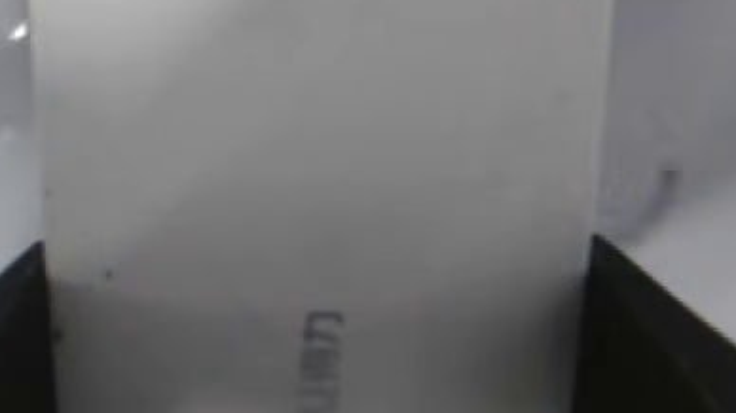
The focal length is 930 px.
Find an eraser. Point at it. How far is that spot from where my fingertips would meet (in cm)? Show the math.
Where the fingertips would meet: pixel (314, 300), depth ≈ 12.1 cm
Eraser: pixel (319, 199), depth ≈ 10.4 cm
Forward = object depth - fingertip depth = 10.4 - 12.1 = -1.7 cm
Right of the fingertips ≈ 0.1 cm
Down from the fingertips ≈ -1.5 cm
Straight-line distance = √(forward² + right² + down²) = √((-1.7)² + 0.1² + (-1.5)²) = 2.3 cm
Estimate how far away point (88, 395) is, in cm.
10.9
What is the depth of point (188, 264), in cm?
10.5
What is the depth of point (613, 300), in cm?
9.8
